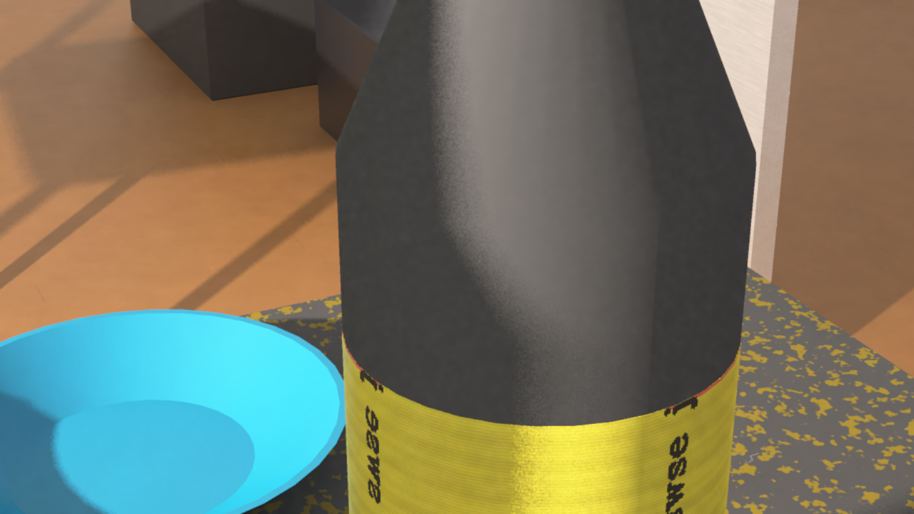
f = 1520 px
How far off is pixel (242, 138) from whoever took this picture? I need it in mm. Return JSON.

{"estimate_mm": 2541}

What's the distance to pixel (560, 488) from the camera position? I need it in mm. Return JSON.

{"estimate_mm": 262}

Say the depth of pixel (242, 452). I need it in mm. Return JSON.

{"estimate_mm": 515}

